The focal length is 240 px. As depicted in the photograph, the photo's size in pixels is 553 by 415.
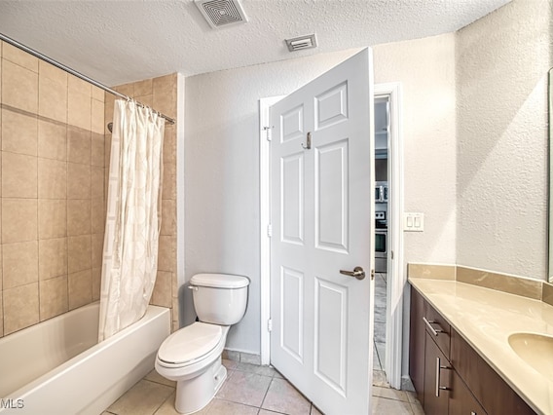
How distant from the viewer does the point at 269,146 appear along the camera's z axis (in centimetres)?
181

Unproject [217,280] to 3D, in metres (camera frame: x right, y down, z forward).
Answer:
(-0.44, 0.54, 1.78)

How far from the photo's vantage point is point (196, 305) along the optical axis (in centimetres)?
180

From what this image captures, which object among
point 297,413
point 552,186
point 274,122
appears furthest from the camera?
point 274,122

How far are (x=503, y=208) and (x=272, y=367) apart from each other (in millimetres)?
1818

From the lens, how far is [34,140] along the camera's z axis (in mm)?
1597

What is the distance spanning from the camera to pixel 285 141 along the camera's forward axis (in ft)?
5.52

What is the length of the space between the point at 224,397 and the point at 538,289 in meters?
1.84

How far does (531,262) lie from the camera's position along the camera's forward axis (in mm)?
1281

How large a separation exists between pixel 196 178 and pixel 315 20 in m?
1.36

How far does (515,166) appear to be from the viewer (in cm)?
132

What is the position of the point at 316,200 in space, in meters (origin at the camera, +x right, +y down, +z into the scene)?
(0.24, -0.04, 1.46)

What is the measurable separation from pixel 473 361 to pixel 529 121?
47.4 inches

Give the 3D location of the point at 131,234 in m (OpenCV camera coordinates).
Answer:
(-0.97, 0.18, 1.58)

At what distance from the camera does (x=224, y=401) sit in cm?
150

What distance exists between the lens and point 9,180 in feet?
4.80

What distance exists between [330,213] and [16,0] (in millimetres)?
1991

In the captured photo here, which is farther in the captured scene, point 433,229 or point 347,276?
point 433,229

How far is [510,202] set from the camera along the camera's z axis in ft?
4.39

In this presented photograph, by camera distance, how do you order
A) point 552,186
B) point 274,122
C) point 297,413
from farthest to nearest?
1. point 274,122
2. point 297,413
3. point 552,186

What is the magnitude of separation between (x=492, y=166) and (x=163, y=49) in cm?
218
